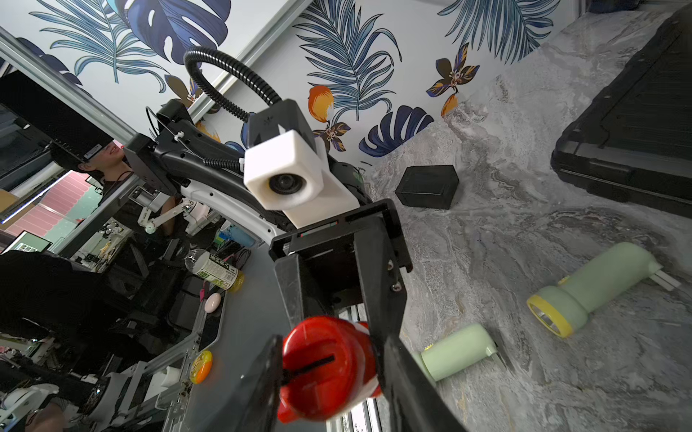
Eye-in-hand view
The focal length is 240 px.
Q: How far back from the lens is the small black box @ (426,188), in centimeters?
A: approx. 47.8 centimeters
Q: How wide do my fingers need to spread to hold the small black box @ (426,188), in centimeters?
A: approx. 11.2 centimeters
